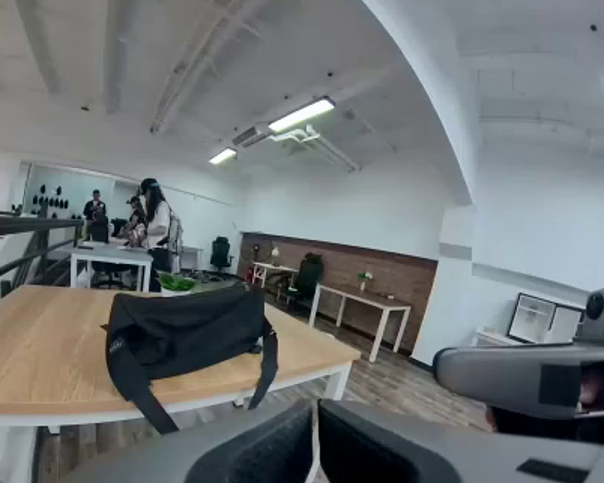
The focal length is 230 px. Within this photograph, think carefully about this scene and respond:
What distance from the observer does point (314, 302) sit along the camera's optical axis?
319.8 centimetres

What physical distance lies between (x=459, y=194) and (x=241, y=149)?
3998 millimetres

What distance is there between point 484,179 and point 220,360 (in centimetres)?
320.2

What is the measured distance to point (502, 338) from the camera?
1649 millimetres

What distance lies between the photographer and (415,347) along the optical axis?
8.250 ft

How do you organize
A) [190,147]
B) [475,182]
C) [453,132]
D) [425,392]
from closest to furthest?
1. [453,132]
2. [425,392]
3. [475,182]
4. [190,147]

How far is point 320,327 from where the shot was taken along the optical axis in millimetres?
3298

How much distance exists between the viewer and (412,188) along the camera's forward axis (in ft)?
10.373

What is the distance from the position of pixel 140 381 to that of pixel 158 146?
6433 mm

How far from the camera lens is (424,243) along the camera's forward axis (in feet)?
9.470

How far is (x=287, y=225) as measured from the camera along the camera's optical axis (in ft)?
16.079

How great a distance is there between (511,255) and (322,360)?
2.626m

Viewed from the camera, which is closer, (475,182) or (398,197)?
(475,182)

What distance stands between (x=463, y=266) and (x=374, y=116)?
7.581ft

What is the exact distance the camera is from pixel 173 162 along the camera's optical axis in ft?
17.776

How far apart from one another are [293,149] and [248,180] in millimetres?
2516

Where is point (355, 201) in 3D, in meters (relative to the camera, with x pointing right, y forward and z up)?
(0.889, 3.819, 0.687)

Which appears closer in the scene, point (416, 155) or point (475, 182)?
point (475, 182)

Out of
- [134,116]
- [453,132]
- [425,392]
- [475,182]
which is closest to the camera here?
[453,132]

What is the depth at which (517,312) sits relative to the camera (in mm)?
1654

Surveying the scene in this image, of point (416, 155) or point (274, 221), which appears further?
point (274, 221)

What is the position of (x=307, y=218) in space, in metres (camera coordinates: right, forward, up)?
(0.102, 4.525, 0.464)

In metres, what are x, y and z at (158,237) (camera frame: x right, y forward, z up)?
(-1.607, 2.352, 0.095)
